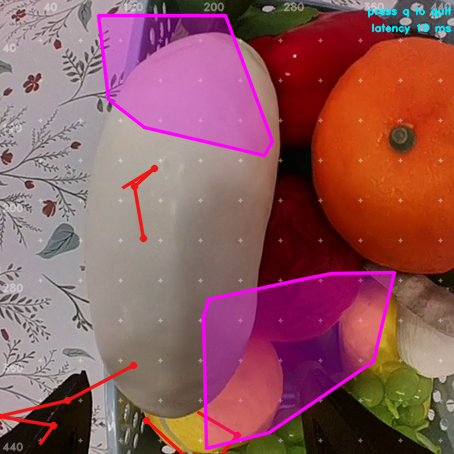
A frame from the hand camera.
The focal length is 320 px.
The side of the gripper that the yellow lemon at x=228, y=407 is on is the right.
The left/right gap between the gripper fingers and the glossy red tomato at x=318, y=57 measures 0.04 meters right.
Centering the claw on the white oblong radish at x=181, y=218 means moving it 0.00 meters left and 0.06 meters up.
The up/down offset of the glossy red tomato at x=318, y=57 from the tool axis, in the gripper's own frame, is 0.10 meters up.
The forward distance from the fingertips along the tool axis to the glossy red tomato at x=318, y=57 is 0.05 meters.
